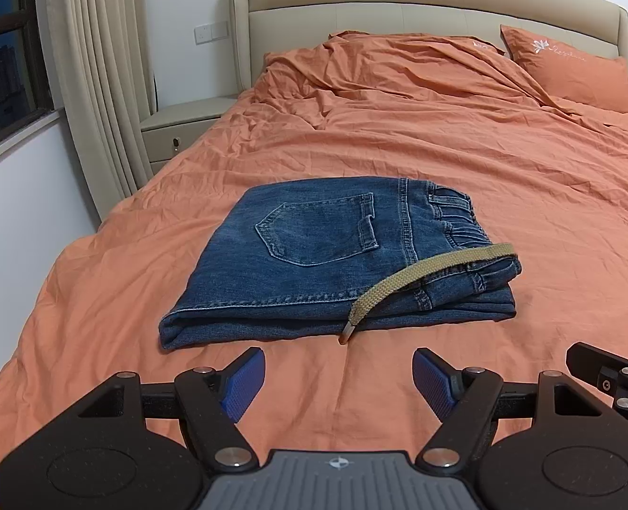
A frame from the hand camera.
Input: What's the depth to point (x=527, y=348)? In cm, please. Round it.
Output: approximately 27 centimetres
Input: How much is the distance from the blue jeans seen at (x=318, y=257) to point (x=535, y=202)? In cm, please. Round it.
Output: approximately 38 centimetres
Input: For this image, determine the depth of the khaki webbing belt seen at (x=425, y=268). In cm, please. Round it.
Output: approximately 30 centimetres
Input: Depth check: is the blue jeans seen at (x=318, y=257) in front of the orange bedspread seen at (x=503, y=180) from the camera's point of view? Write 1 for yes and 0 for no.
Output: 1
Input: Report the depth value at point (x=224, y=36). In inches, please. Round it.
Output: approximately 57 inches
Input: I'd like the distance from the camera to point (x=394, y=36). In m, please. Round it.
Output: approximately 1.15 metres
